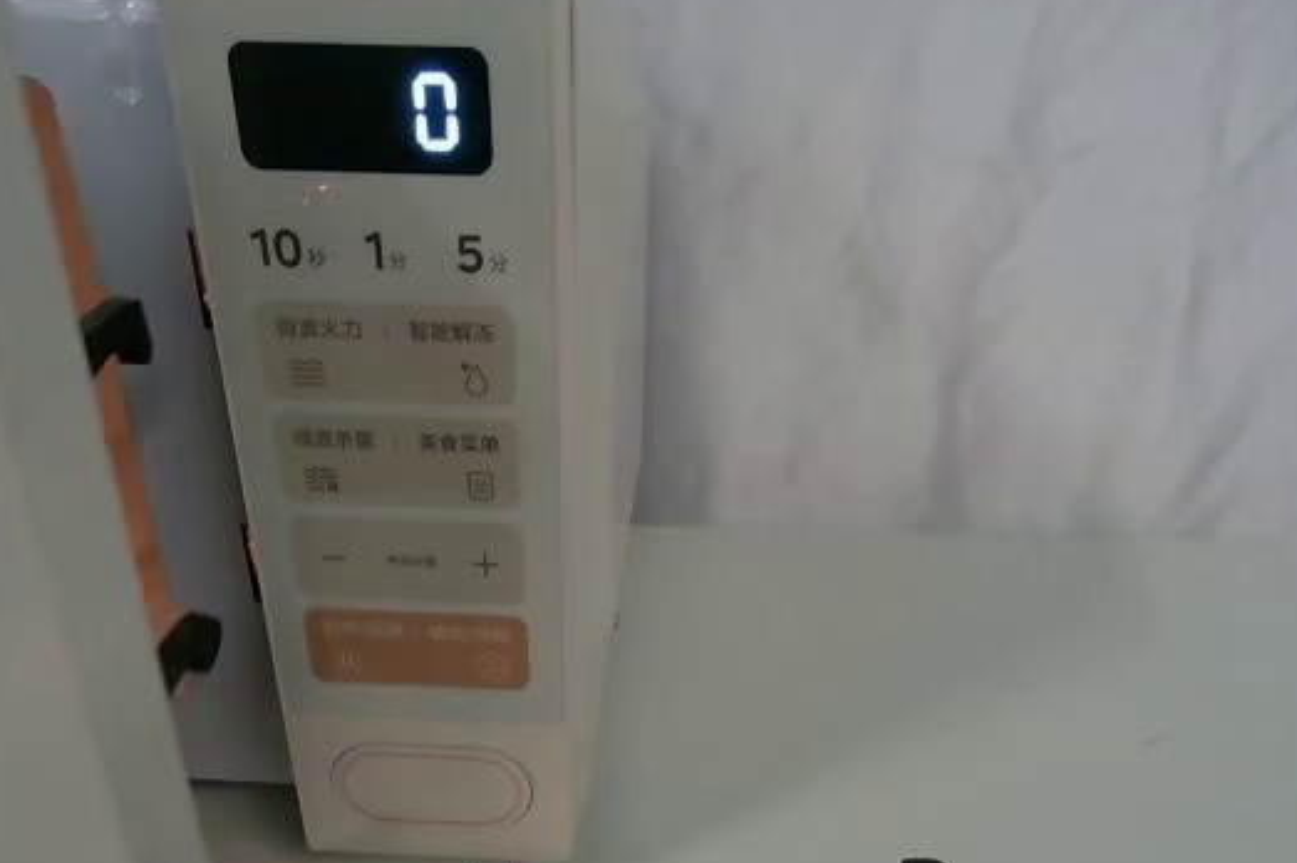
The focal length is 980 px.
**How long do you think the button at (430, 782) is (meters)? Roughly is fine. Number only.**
0.06

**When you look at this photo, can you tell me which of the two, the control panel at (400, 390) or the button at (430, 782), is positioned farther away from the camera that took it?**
button

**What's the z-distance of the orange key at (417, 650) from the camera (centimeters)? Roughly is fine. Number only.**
26

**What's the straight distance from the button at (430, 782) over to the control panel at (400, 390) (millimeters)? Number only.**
116

